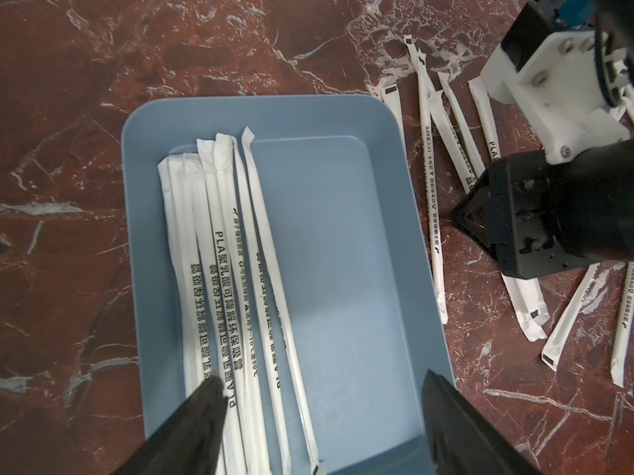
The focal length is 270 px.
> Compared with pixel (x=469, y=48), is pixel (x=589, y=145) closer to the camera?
Yep.
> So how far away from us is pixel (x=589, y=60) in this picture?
0.147 m.
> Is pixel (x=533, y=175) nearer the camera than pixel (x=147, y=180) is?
Yep.
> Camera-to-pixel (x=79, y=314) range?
0.177 m.
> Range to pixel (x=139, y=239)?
0.161 m.
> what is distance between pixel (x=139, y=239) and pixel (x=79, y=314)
0.068 m.
